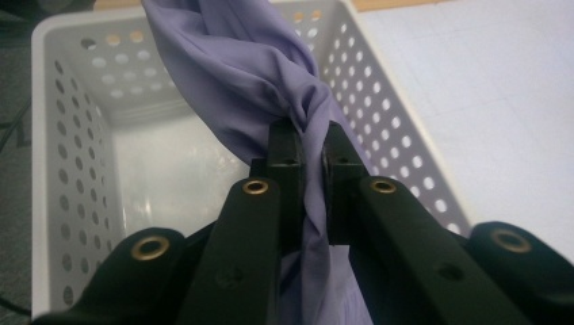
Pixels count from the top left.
> Report the point-to-point distance between the cloth near (237,67) and the basket near (75,163). [m]
Straight line: 0.120 metres.
> For this image, determine the depth of the spot at (142,153). [m]
0.236 metres.
> Between the cloth near (237,67) and the basket near (75,163), which is nearer the lens?
It's the cloth.
